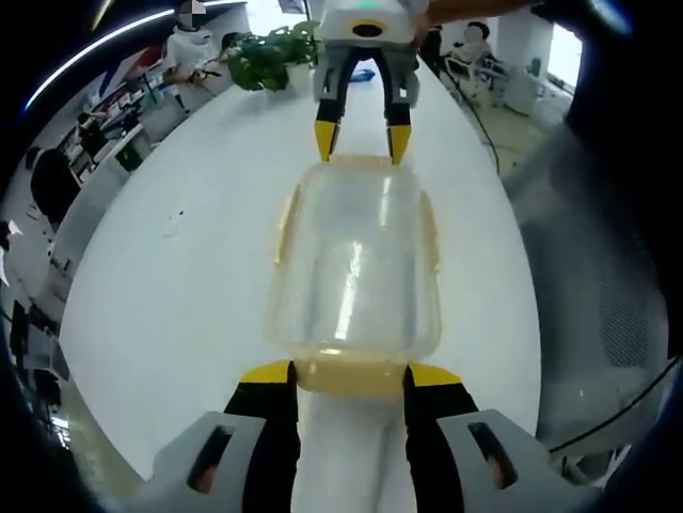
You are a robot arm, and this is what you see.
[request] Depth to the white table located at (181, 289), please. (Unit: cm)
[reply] 26.0cm
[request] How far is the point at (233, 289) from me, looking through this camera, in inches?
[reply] 10.0in
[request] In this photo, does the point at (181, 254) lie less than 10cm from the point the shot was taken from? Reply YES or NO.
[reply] NO
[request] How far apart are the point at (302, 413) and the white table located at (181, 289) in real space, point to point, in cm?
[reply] 23.7cm
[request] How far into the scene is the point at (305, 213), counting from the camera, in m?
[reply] 0.243m
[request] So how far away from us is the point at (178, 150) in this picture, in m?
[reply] 0.536m
